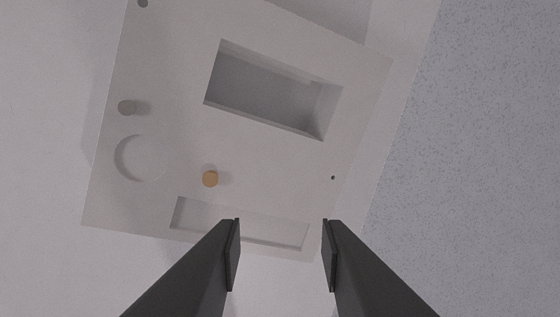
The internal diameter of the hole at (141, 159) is 4.0 cm.
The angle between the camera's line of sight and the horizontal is 69°.
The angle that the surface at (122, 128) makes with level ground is 0°.
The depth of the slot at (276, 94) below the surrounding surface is 4.9 cm.
